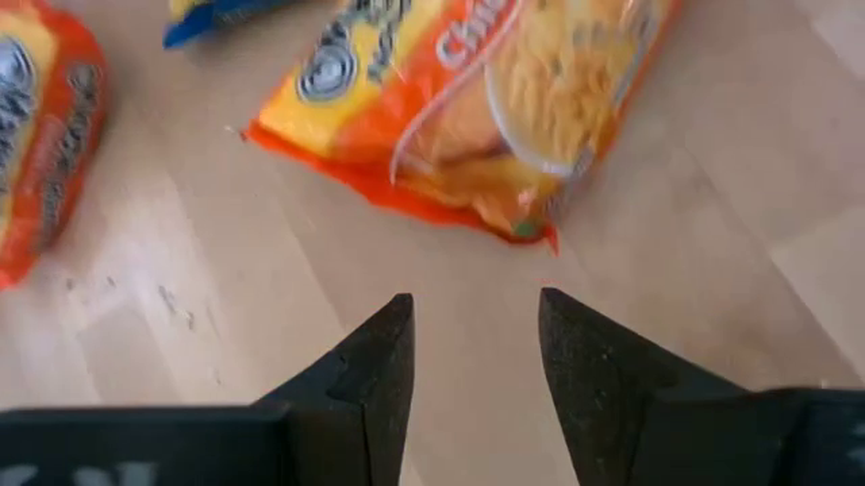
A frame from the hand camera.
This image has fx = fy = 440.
<question>vertical offset, wrist-cam image, gripper line to the packet at (452,100)
Tell me briefly.</question>
<answer>A correction of 1.9 inches up.</answer>
<question>Along the approach vector, what's the offset from the TCP to the packet at (452,100)? Tell me briefly.</question>
<answer>The packet at (452,100): 1.5 inches.</answer>
<question>Where does the packet at (452,100) sit laterally compared with the fingertips? Tell me briefly.</question>
<answer>0.2 inches left, more or less.</answer>
